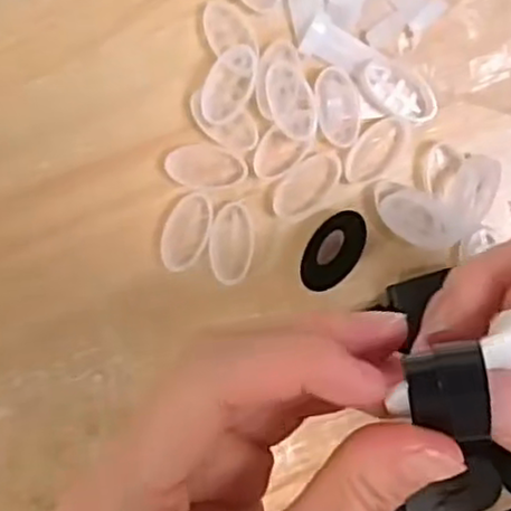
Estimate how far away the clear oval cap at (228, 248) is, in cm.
30.6
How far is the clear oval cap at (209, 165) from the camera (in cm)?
30.8
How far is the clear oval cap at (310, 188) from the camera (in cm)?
30.7
